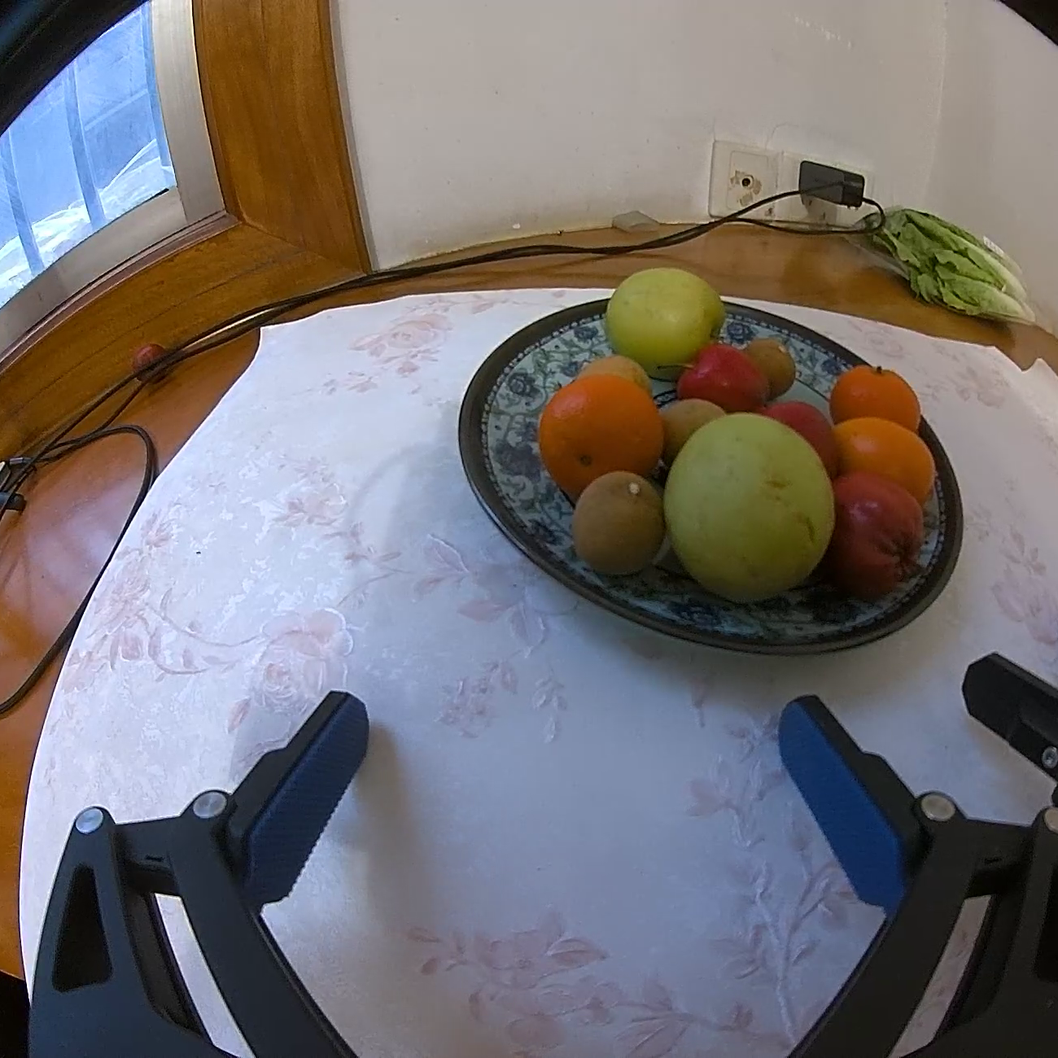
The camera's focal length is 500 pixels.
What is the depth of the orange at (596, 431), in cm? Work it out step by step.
Physical span ≈ 3.4 cm
Edge pixels: (540, 450), (658, 412)
Span in the image = √((658 − 540)² + (450 − 412)²) = 124 px
Distance = focal length × physical span / span in the image = 500 × 3.4 / 124 = 13.7 cm
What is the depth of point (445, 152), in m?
0.288
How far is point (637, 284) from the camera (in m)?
0.168
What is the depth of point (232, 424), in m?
0.194
